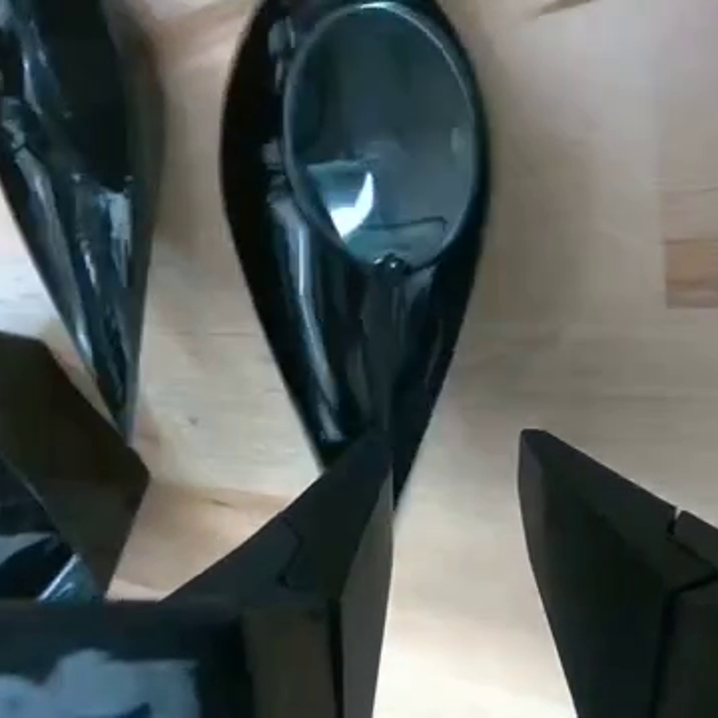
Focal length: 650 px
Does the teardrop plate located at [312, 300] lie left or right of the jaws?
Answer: left
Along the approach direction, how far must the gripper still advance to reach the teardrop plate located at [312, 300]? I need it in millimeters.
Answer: about 17 millimeters
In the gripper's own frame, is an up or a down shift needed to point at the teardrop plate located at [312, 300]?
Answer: up
